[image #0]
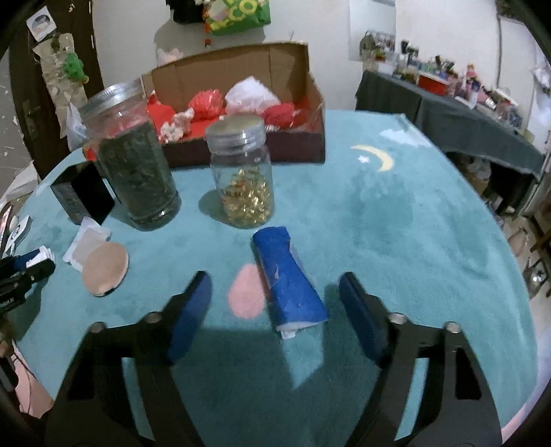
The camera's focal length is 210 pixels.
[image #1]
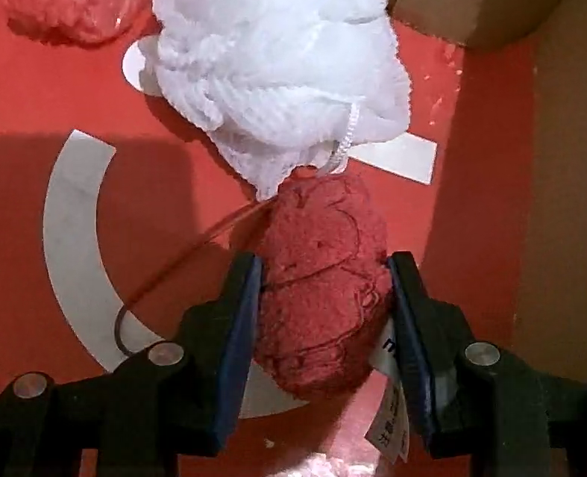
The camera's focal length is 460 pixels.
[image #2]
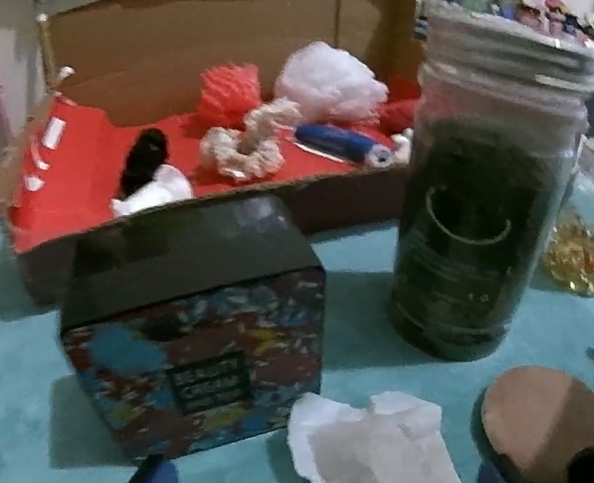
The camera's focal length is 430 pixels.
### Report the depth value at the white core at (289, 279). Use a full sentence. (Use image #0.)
Along the camera's viewing axis, the white core at (289, 279) is 5 inches out.

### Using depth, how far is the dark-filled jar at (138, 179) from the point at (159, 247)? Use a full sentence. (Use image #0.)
The estimated distance from the point at (159, 247) to the dark-filled jar at (138, 179) is 2 inches.

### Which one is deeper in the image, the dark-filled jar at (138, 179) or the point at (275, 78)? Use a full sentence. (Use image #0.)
Between the point at (275, 78) and the dark-filled jar at (138, 179), the greater distance from the camera belongs to the point at (275, 78).

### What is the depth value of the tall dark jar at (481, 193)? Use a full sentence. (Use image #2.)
The z-distance from the camera to the tall dark jar at (481, 193) is 5 inches.

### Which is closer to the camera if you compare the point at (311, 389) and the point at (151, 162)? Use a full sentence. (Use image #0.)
Comparing the point at (311, 389) with the point at (151, 162), the nearer to the camera is the point at (311, 389).

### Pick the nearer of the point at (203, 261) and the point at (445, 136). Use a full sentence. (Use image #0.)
Between the point at (203, 261) and the point at (445, 136), the one more in the foreground is the point at (203, 261).

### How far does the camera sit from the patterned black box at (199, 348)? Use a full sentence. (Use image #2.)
The camera is separated from the patterned black box at (199, 348) by 4 inches.

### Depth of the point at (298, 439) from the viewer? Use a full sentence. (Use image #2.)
Seen from the camera, the point at (298, 439) lies at a depth of 5 inches.

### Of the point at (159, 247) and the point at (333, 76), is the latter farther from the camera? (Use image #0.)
yes

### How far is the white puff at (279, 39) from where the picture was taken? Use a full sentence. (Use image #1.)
From where the picture was taken, the white puff at (279, 39) is about 5 inches away.

